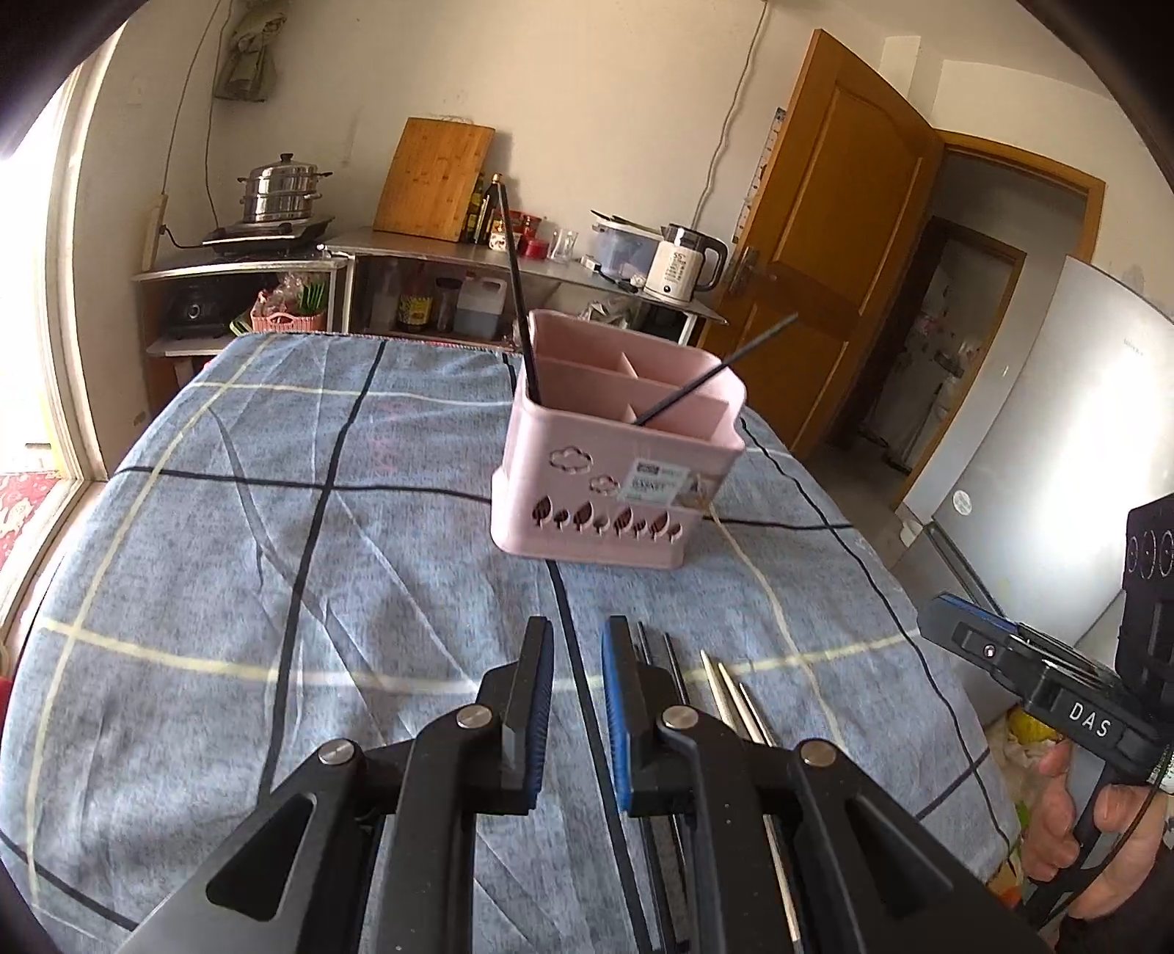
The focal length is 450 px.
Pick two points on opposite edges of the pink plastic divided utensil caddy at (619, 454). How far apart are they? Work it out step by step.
Real span ≈ 17.3 cm
Opposite edges: (595, 562), (647, 334)
Apparent span = √((647 − 595)² + (562 − 334)²) = 234 px
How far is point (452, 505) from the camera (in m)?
0.320
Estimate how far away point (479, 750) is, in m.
0.073
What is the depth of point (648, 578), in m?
0.321
